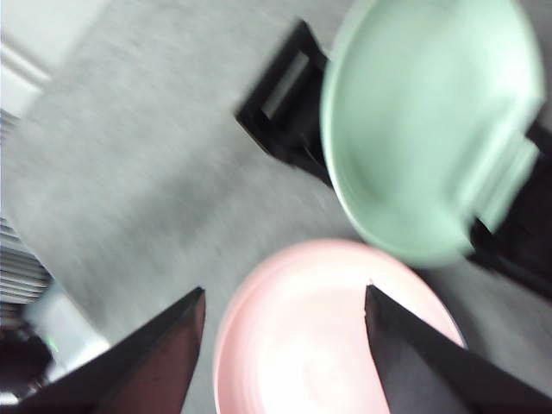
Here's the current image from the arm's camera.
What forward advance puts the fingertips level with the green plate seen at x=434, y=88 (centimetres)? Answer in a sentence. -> Depth-wise, along the approach, the green plate seen at x=434, y=88 lies in front of the fingers by 19.8 centimetres.
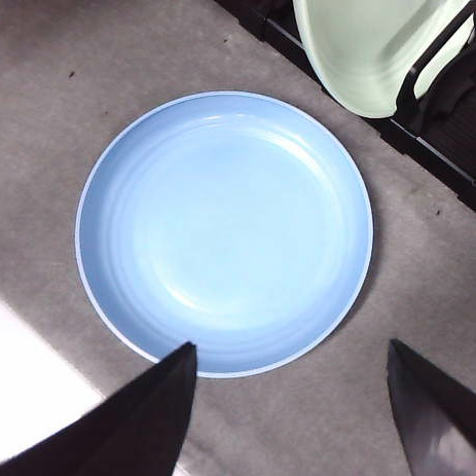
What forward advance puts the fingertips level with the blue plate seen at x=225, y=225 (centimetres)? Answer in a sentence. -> Depth-wise, along the approach, the blue plate seen at x=225, y=225 lies in front of the fingers by 21.7 centimetres.
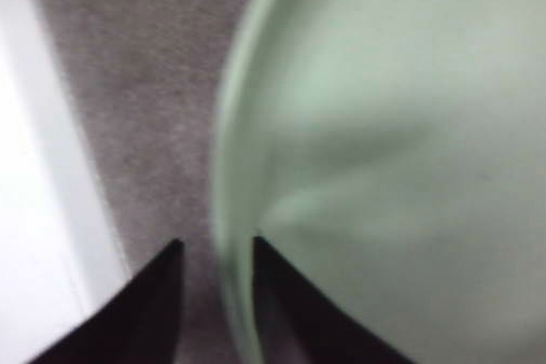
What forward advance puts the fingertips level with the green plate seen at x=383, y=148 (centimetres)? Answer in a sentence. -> Depth-wise, along the approach, the green plate seen at x=383, y=148 lies in front of the fingers by 3.6 centimetres.
